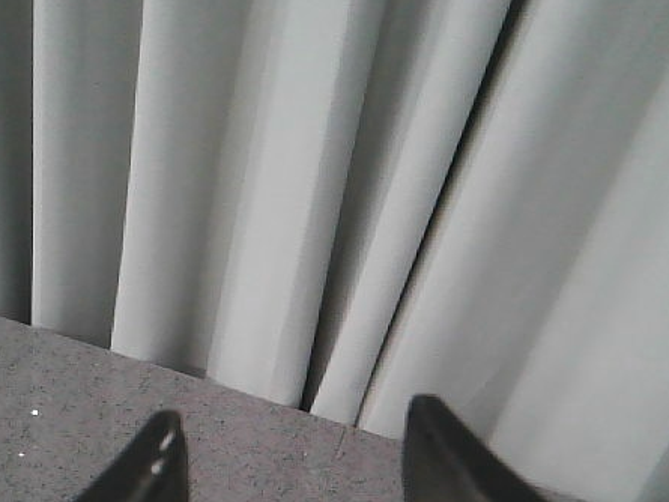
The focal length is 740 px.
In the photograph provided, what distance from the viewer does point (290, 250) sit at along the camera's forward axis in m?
0.593

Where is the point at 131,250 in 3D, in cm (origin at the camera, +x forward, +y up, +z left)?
(63.1, 0.1, 17.5)

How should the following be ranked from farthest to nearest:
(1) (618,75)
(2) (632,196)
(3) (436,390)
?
(3) (436,390), (2) (632,196), (1) (618,75)

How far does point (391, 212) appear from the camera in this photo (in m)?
0.567

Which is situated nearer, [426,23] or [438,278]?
[426,23]

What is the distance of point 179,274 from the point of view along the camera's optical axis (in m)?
0.649

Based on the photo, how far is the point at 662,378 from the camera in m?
0.586

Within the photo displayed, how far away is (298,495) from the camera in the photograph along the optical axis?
0.577 m

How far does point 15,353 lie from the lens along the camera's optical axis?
65.2cm

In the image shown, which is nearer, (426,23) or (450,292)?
(426,23)

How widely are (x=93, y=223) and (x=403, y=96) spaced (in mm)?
306

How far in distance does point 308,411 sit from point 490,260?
0.222 m

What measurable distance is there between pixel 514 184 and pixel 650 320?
0.151 m

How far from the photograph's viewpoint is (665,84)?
528 mm

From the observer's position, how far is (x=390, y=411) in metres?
0.649

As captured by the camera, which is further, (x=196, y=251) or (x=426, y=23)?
(x=196, y=251)

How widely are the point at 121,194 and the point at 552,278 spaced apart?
1.234 ft

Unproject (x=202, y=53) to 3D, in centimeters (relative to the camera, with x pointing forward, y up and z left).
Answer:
(55.4, 14.9, 10.0)

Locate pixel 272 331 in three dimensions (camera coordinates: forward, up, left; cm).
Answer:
(63.5, -6.9, 5.3)

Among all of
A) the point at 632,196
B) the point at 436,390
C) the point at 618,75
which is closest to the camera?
the point at 618,75

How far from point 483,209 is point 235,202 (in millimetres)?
202

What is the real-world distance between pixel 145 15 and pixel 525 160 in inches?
11.34

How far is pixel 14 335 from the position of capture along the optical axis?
67.3 centimetres
